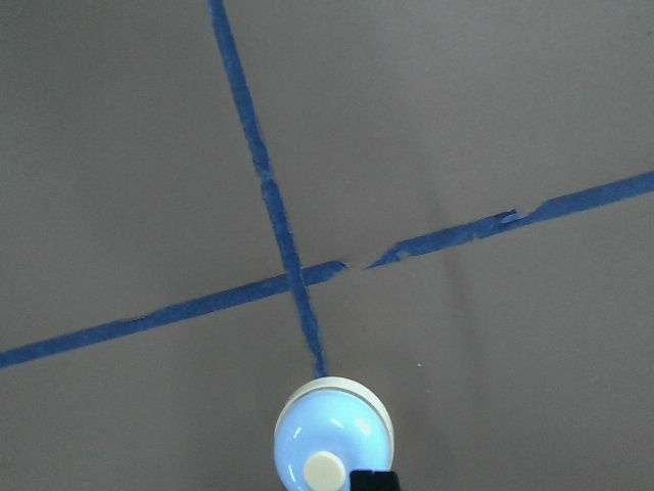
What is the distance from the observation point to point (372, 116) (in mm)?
264

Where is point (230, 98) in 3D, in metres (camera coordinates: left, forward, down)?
(0.057, 0.276, -0.085)

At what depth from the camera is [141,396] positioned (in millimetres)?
286

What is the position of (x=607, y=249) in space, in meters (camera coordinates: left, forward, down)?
(-0.146, 0.247, 0.003)

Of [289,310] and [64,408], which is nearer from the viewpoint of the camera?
[289,310]

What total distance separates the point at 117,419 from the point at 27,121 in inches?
7.64

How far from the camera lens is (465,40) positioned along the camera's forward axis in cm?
25.7

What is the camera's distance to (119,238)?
28.7cm

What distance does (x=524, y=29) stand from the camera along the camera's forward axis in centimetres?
25.2

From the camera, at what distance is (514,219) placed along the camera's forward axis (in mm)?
252

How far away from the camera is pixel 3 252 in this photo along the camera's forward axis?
0.978ft

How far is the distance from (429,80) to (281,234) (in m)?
0.119

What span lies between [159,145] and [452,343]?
0.204 metres

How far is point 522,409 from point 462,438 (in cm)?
3.6

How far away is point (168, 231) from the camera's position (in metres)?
0.283

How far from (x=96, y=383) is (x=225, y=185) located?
14.5 centimetres

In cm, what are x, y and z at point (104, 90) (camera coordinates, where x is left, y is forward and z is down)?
(13.6, 28.8, -9.4)

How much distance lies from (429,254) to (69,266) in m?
0.218

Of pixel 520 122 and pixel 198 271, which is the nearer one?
pixel 520 122

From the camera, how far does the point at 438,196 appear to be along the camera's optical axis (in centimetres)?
25.9

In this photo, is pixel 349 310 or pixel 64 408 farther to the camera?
pixel 64 408
